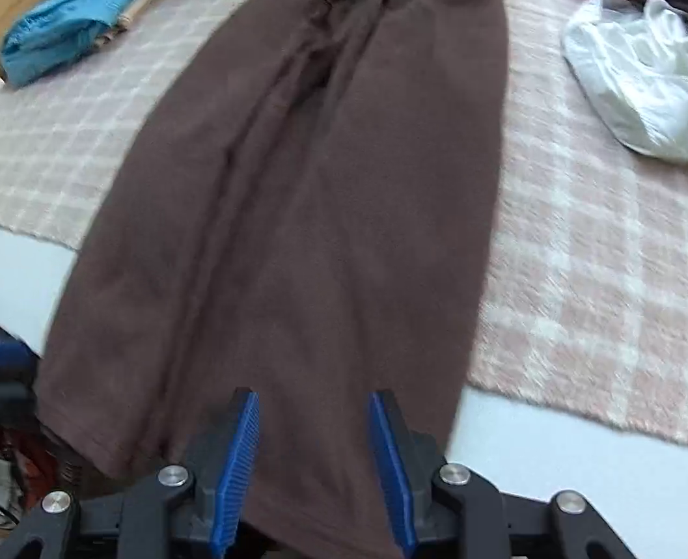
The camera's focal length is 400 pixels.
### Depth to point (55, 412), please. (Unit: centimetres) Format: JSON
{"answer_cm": 16}

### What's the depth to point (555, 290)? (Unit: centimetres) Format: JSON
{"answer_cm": 18}

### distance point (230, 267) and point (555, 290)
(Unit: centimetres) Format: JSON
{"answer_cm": 17}

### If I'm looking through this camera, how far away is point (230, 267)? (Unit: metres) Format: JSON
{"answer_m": 0.20}

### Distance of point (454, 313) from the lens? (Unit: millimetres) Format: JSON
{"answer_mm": 172}

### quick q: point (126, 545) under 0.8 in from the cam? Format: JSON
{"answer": false}

